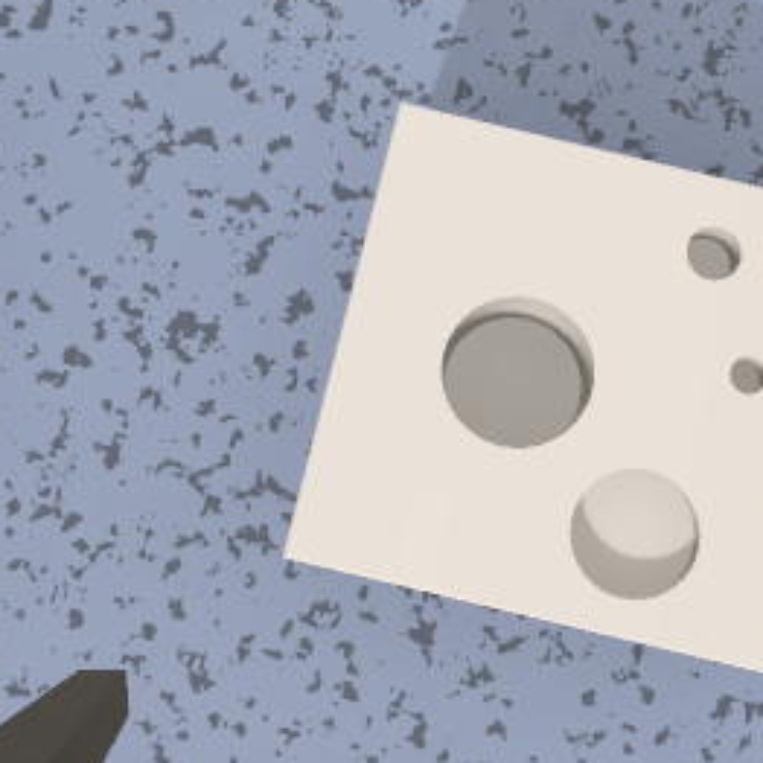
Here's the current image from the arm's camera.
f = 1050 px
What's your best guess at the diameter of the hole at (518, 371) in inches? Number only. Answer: 1.3
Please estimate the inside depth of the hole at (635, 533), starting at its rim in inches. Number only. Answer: 0.2
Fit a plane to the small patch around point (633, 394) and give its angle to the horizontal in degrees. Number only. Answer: 0
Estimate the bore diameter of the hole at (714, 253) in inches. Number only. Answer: 0.5
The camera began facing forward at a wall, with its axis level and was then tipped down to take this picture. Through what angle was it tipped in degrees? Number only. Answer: 82
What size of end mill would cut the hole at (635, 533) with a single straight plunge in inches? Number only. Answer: 1.1
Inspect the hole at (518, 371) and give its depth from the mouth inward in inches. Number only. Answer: 1.0
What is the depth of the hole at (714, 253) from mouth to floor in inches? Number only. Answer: 0.4
